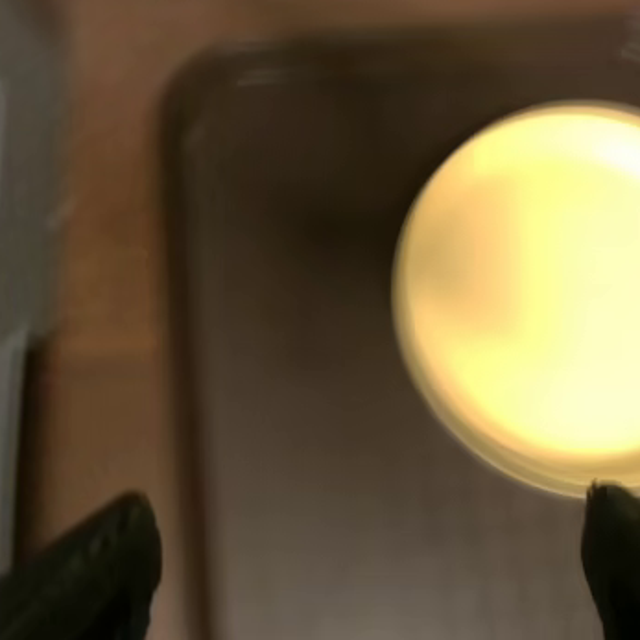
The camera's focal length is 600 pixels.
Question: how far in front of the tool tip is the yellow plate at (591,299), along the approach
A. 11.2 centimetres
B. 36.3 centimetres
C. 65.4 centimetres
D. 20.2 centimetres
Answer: D.

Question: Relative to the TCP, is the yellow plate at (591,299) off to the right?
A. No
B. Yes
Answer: B.

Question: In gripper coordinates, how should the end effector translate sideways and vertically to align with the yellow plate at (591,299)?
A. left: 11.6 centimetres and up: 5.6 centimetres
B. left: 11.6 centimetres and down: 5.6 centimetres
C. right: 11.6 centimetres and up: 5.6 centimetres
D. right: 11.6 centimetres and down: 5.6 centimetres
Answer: D.

